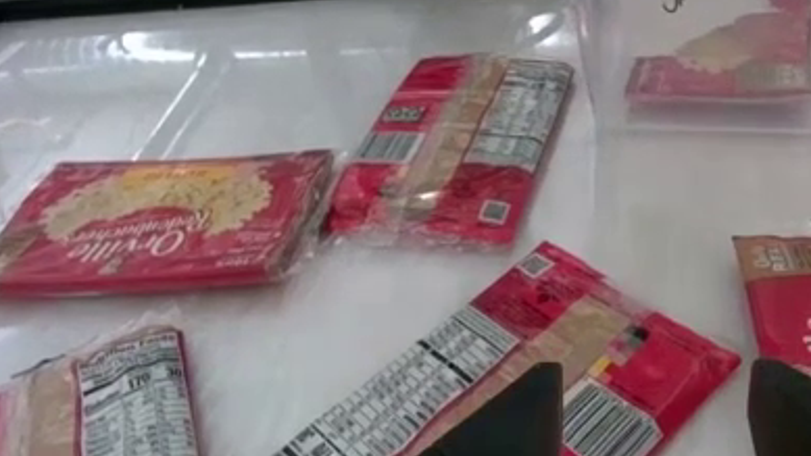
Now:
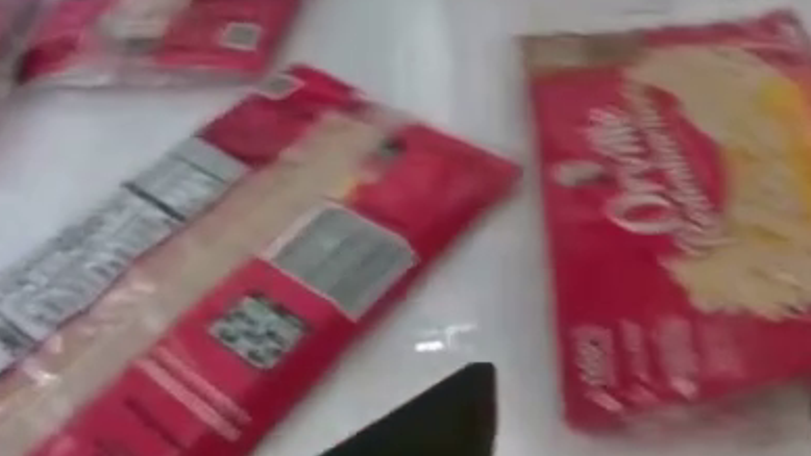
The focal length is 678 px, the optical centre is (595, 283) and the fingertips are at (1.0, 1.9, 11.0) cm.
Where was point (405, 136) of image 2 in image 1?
[645, 322]
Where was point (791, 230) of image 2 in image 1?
out of view
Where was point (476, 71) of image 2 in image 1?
[688, 264]
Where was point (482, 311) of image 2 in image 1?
out of view
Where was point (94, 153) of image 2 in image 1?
[385, 308]
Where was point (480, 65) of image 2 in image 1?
[691, 258]
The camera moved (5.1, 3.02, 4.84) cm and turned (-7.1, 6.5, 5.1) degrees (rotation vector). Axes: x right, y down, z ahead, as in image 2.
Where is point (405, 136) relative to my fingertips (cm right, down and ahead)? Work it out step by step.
Same point in image 1: (645, 322)
Lens distortion: small
With the camera's turn undone = (645, 322) rotated by (7.1, -6.5, -5.1) degrees = (568, 237)
Parallax in x = 568 - 405 = 163 px
Pixels from centre = 568 - 595 = -27 px
Depth = (focal length · move right - pixels from centre · move ahead) / parallax = (678 · 5.1 - (-27) · 4.84) / 163 = (3457.8 - (-130.68)) / 163 = 3588.48 / 163 = 22.0 cm
Right of the camera = (x - centre x) · depth / focal length = (405 - 595) · 22.0 / 678 = -6.2 cm
Down from the camera = (y - centre y) · depth / focal length = (136 - 283) · 22.0 / 678 = -4.8 cm
From the fingertips = (right, down, depth) - fingertips = (-6.2, -4.8, 22.0) - (1.0, 1.9, 11.0) = (-7.2, -6.7, 11.0) cm
If I closed now, would that point be between the fingertips? no
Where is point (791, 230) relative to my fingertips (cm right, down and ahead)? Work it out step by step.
Same point in image 1: out of view, so can't triangulate
Estimated depth ≈ 18.8 cm
Right of the camera = (x - centre x) · depth / focal length = (791 - 595) · 18.8 / 678 = 5.4 cm
Down from the camera = (y - centre y) · depth / focal length = (230 - 283) · 18.8 / 678 = -1.5 cm
From the fingertips = (right, down, depth) - fingertips = (5.4, -1.5, 18.8) - (1.0, 1.9, 11.0) = (4.4, -3.4, 7.8) cm
If I closed now, would that point be between the fingertips? no
